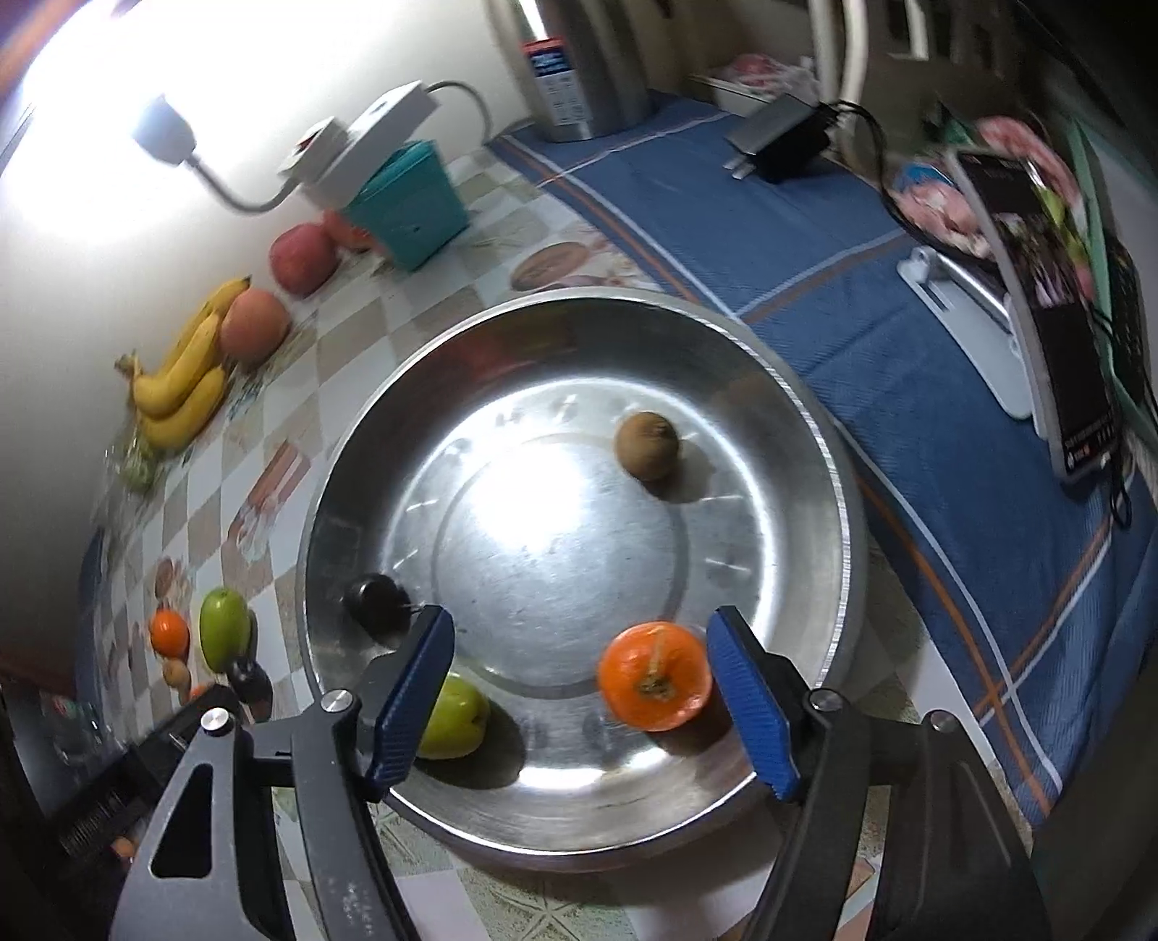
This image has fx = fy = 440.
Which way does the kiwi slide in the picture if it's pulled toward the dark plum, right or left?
left
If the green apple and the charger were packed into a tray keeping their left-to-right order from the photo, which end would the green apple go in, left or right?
left
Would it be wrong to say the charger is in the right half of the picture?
no
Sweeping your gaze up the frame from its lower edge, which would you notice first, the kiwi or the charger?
the kiwi
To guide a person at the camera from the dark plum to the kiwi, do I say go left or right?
right
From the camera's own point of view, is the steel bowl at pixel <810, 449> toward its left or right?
right
